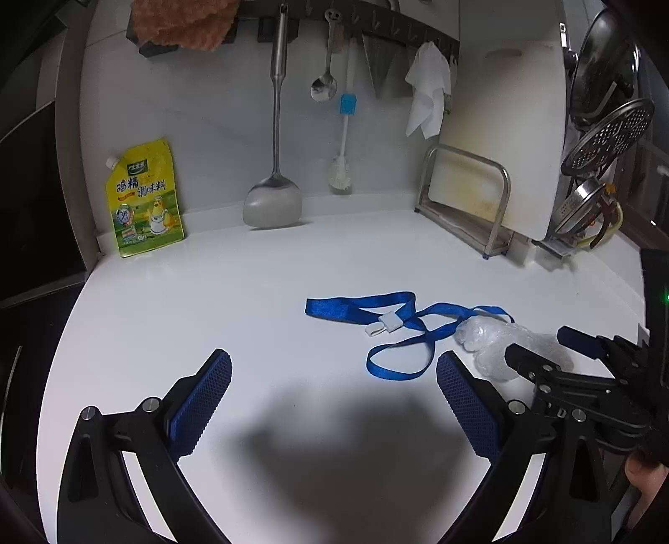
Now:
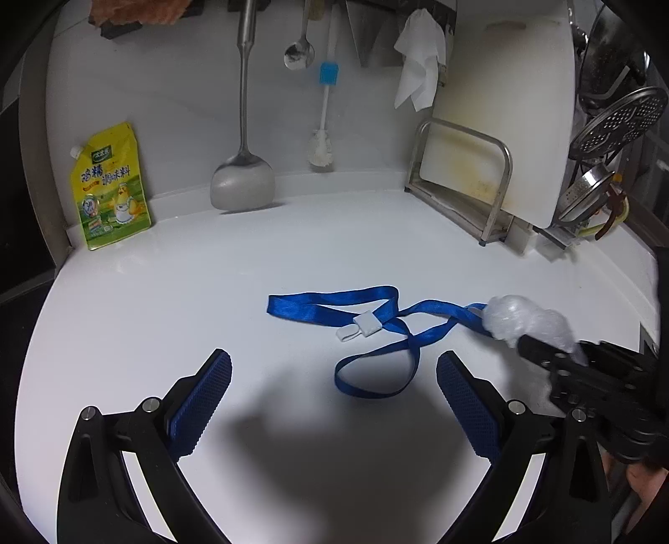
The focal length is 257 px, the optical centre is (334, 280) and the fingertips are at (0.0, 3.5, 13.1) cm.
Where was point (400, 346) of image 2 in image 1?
[419, 339]
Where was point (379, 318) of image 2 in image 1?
[400, 317]
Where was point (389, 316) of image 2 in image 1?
[408, 315]
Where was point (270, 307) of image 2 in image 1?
[308, 309]
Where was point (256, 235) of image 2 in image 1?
[287, 250]
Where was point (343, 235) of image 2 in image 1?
[363, 250]
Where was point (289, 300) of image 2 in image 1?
[324, 302]
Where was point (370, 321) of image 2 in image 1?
[393, 319]
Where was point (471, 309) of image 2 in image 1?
[476, 310]
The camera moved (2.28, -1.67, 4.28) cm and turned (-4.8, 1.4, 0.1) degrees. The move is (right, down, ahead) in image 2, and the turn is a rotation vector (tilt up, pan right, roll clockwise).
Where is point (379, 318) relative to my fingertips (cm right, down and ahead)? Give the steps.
Match in image 1: (400, 317)
Lens distortion: small
Corrected for the turn = (400, 317) rotated by (4.8, -1.4, -0.1) degrees = (393, 295)
Disparity in y = 295 - 318 = -23 px
Pixels from centre = 295 - 280 = 15 px
Depth = (focal length · move down - pixels from centre · move ahead) / disparity = (257 · (-1.67) - 15 · 4.28) / (-23) = (-429.19 - 64.2) / (-23) = -493.39 / (-23) = 21.5 cm
Right of the camera = (x - centre x) · depth / focal length = (379 - 334) · 21.5 / 257 = 3.8 cm
Down from the camera = (y - centre y) · depth / focal length = (318 - 280) · 21.5 / 257 = 3.2 cm
Offset = (right, down, depth) - fingertips = (3.8, 3.2, 21.5) - (0.0, 3.5, 13.1) = (3.8, -0.3, 8.4) cm
Between the fingers? no
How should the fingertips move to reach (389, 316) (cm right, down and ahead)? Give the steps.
Match in image 1: (408, 315)
Lens distortion: small
Corrected for the turn = (408, 315) rotated by (4.8, -1.4, -0.1) degrees = (401, 293)
Disparity in y = 293 - 316 = -23 px
Pixels from centre = 293 - 280 = 13 px
Depth = (focal length · move down - pixels from centre · move ahead) / disparity = (257 · (-1.67) - 13 · 4.28) / (-23) = (-429.19 - 55.64) / (-23) = -484.83 / (-23) = 21.1 cm
Right of the camera ≈ 4.6 cm
Down from the camera ≈ 3.1 cm
Offset = (right, down, depth) - fingertips = (4.6, 3.1, 21.1) - (0.0, 3.5, 13.1) = (4.6, -0.4, 8.0) cm
Between the fingers? no
